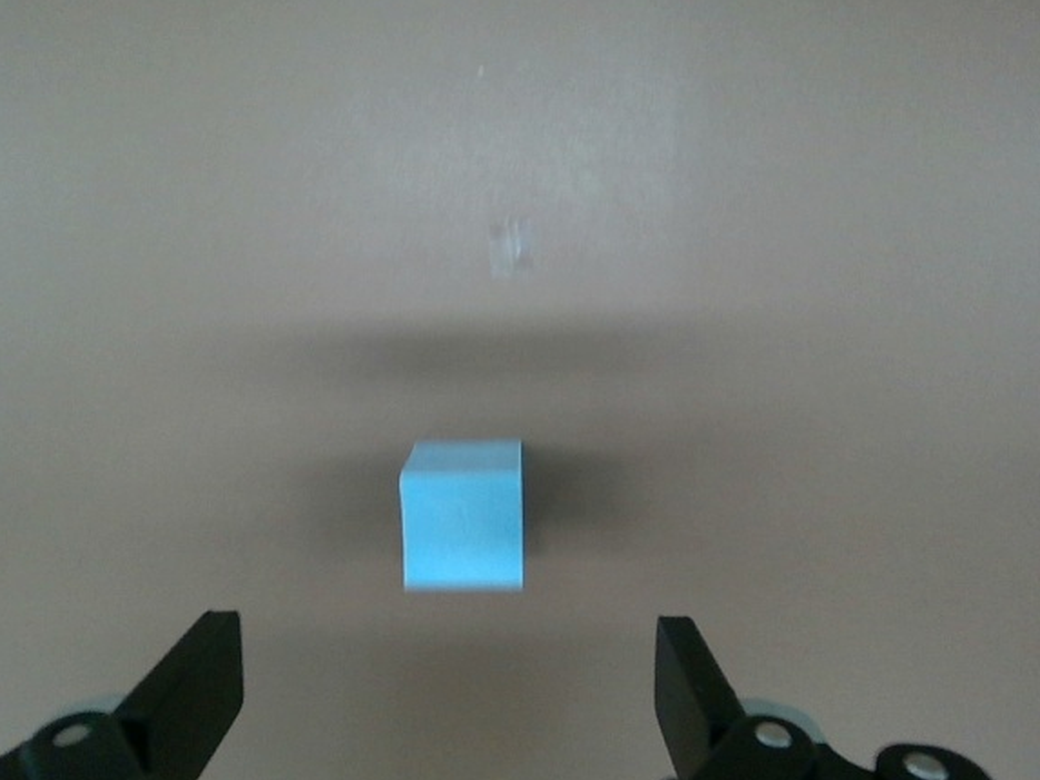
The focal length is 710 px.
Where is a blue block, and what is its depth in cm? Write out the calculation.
Pixel: (463, 516)
Opposite edges: (402, 515), (523, 515)
Span in pixels = 523 − 402 = 121 px
True span ≈ 6.1 cm
Depth = focal length × true span / span in pixels = 710 × 6.1 / 121 = 35.8 cm
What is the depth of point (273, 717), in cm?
44.5
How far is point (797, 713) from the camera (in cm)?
43.5
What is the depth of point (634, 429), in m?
0.40
